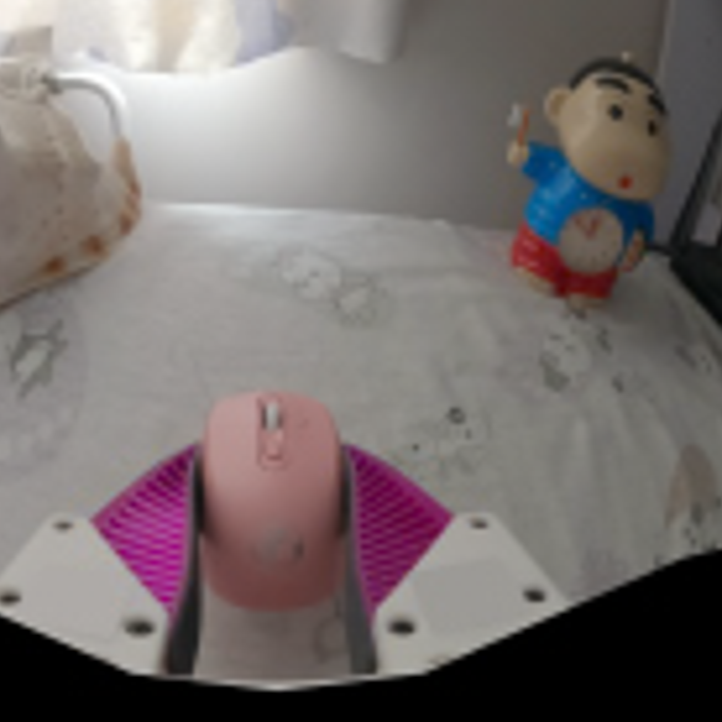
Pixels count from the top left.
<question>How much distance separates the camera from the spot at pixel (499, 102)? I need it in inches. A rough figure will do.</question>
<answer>23 inches.</answer>
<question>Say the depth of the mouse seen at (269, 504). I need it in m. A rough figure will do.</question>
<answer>0.12 meters.</answer>
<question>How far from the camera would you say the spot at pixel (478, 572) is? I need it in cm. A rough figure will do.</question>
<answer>9 centimeters.</answer>
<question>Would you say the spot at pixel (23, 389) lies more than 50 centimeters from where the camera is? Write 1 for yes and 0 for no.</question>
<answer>0</answer>
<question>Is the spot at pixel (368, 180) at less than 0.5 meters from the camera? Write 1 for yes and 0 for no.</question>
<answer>0</answer>
